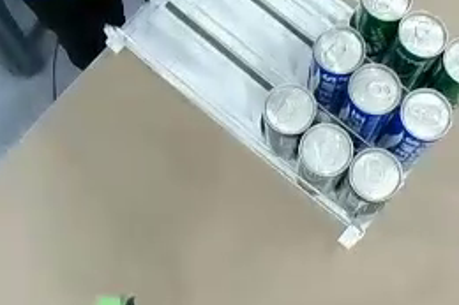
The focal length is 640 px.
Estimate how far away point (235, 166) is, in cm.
71.7
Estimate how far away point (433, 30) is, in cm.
62.8
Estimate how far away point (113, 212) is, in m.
0.692
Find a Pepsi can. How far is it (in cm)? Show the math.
Position in the image: (375, 87)
Edges: (348, 89), (389, 116)
Apparent span = sqrt((389 - 348)**2 + (116 - 89)**2) = 49 px
Physical span ~ 4.7 cm
Distance from the camera = focal length * physical span / apparent span = 640 * 4.7 / 49 = 61.4 cm
